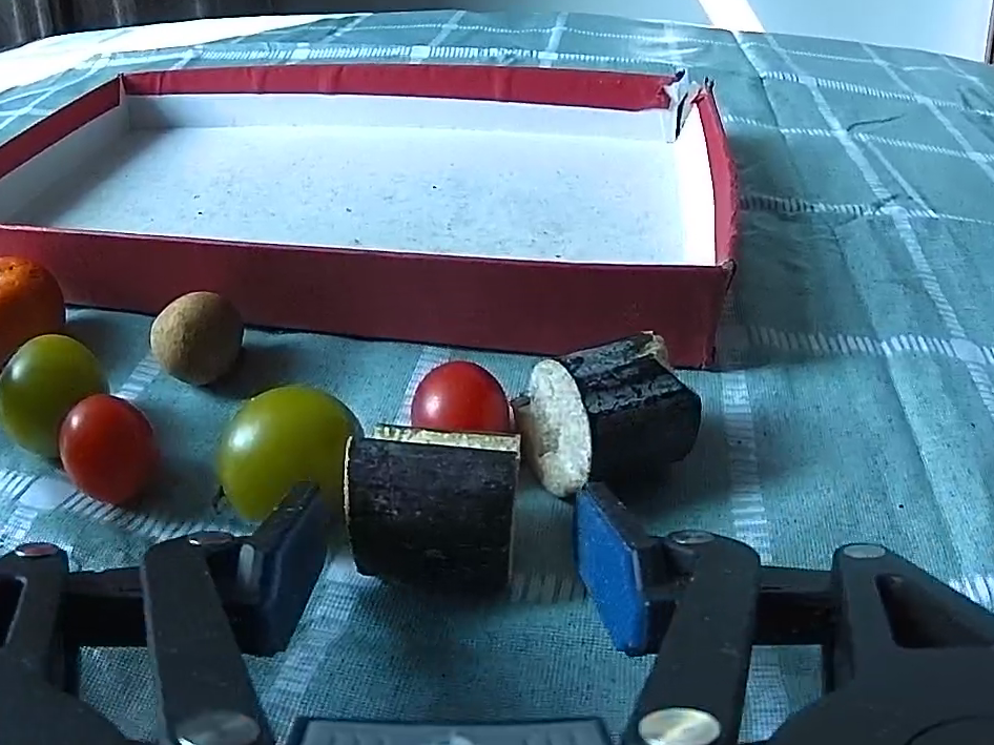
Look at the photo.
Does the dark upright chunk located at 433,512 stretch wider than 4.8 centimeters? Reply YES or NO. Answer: NO.
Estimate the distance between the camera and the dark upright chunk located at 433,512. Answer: 14.8 centimeters.
